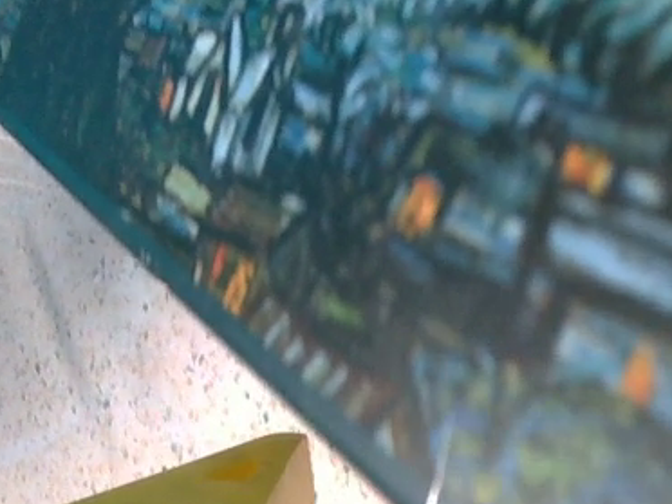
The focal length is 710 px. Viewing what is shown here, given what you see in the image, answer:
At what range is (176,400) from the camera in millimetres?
207

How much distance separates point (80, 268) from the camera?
285 millimetres

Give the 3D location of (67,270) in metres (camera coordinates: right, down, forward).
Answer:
(-0.104, 0.007, 0.295)

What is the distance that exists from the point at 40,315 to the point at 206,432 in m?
0.146

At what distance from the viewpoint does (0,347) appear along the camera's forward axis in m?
0.340

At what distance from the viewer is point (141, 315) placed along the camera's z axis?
0.773 feet

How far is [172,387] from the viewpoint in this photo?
0.692 feet

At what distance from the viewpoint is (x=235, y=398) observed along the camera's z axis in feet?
0.606

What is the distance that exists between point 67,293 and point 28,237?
0.068m

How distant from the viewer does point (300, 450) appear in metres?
0.088

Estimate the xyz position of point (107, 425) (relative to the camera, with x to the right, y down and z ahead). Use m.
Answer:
(-0.071, 0.054, 0.239)

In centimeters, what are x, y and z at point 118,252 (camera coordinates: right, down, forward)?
(-7.5, 0.0, 26.0)

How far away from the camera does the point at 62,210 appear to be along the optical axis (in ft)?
1.030

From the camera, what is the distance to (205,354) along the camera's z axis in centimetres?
20.0
